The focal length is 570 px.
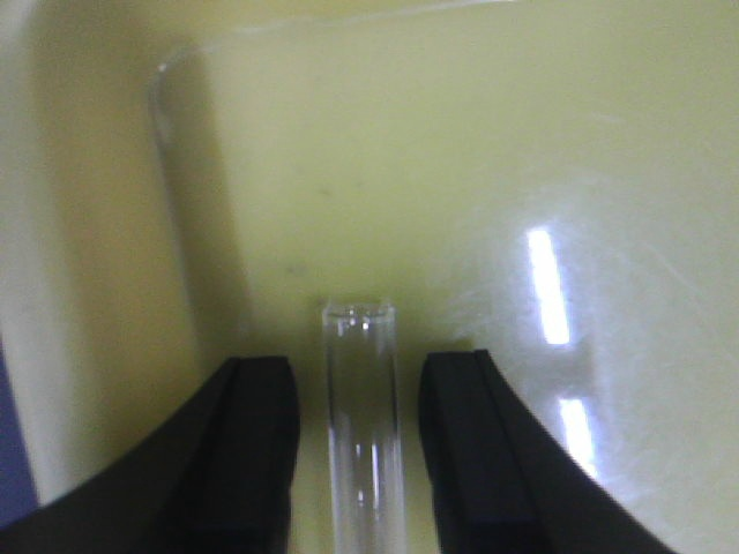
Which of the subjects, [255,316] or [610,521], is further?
[255,316]

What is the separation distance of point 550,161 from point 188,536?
0.101 meters

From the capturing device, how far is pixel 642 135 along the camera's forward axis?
125mm

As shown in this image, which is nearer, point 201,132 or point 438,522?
point 438,522

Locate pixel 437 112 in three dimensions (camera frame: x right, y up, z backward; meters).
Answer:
(0.018, 0.031, -0.126)

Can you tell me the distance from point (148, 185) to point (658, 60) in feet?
0.367

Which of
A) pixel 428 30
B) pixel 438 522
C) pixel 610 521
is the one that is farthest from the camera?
pixel 428 30

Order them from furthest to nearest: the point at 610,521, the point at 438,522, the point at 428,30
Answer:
the point at 428,30, the point at 438,522, the point at 610,521

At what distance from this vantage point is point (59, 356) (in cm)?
9.8

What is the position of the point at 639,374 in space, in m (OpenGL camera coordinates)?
(0.066, -0.029, -0.135)

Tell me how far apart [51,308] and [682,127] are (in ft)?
0.429

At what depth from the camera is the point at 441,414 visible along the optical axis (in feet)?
0.298

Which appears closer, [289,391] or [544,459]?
[544,459]

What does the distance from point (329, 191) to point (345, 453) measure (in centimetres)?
6.1

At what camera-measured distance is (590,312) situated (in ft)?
0.440

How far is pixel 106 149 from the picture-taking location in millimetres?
108

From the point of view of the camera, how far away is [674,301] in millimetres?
134

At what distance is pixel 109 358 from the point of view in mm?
105

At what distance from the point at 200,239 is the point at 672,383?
11.2cm

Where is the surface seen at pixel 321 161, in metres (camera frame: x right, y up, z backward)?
(-0.008, 0.020, -0.128)

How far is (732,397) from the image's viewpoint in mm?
131

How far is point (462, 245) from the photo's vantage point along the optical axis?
128 millimetres

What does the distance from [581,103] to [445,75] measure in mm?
30
